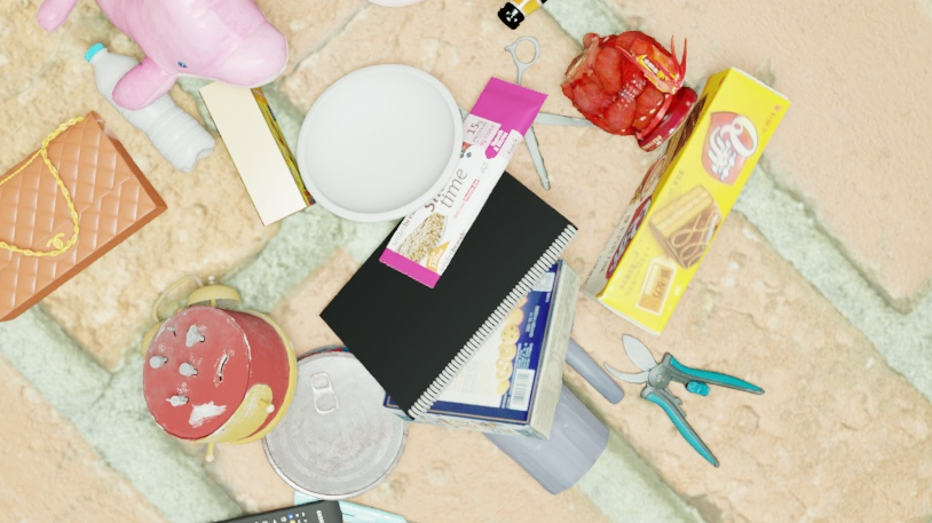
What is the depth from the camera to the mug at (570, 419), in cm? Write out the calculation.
Opposite edges: (603, 368), (518, 465)
Physical size parallel to the image plane ≈ 11.5 cm
Size in the image = sqrt((603 - 518)^2 + (465 - 368)^2) = 129 px
Focal length ≈ 1050 px
Depth = focal length * physical size / size in the image = 1050 * 11.5 / 129 = 93.6 cm
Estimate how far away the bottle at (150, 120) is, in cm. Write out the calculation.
Opposite edges: (89, 47), (200, 159)
Physical size parallel to the image plane ≈ 14.0 cm
Size in the image = sqrt((200 - 89)^2 + (159 - 47)^2) = 158 px
Depth = focal length * physical size / size in the image = 1050 * 14.0 / 158 = 93.0 cm
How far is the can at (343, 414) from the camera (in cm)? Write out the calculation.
Opposite edges: (357, 359), (297, 491)
Physical size parallel to the image plane ≈ 12.9 cm
Size in the image = sqrt((357 - 297)^2 + (491 - 359)^2) = 145 px
Depth = focal length * physical size / size in the image = 1050 * 12.9 / 145 = 93.4 cm
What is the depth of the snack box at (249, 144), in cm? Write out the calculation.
Opposite edges: (218, 81), (286, 218)
Physical size parallel to the image plane ≈ 13.2 cm
Size in the image = sqrt((286 - 218)^2 + (218 - 81)^2) = 153 px
Depth = focal length * physical size / size in the image = 1050 * 13.2 / 153 = 90.6 cm
